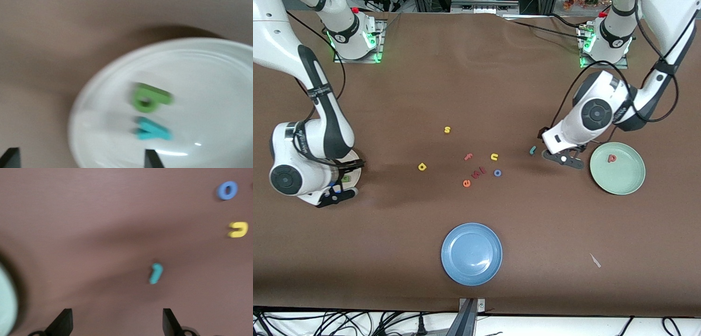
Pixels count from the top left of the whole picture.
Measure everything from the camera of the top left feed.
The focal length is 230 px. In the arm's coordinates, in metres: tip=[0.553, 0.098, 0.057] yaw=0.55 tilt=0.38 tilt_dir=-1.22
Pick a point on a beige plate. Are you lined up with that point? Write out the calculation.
Beige plate: at (243, 101)
Spot straight below the gripper: (90, 114)
Error right in the picture ≈ 0.135 m
Error up in the picture ≈ 0.015 m
Picture right, in the arm's axes = (cos(yaw), sin(yaw)) = (cos(0.55), sin(0.55)) = (0.853, 0.523)
Picture up, in the arm's axes = (-sin(yaw), cos(yaw)) = (-0.523, 0.853)
Move = error right × picture right + error up × picture up = 0.135 × (0.853, 0.523) + 0.015 × (-0.523, 0.853) = (0.107, 0.083) m
Target = tip + move = (0.553, 0.098) + (0.107, 0.083) = (0.660, 0.181) m
Length of the move = √(0.107² + 0.083²) = 0.135 m
Lined up (within 0.02 m)? 0.135 ≥ 0.02, so no
